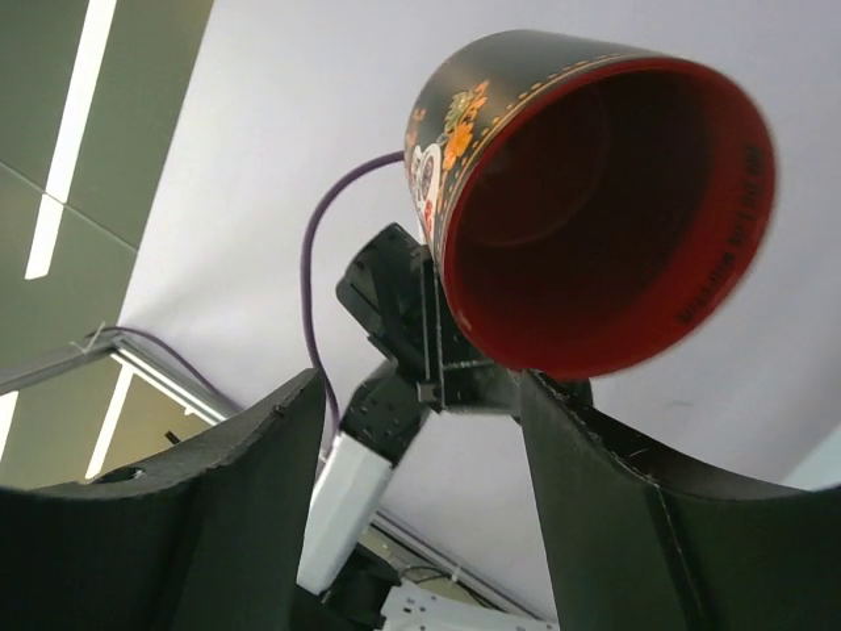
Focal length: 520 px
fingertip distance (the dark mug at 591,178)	4.8 in
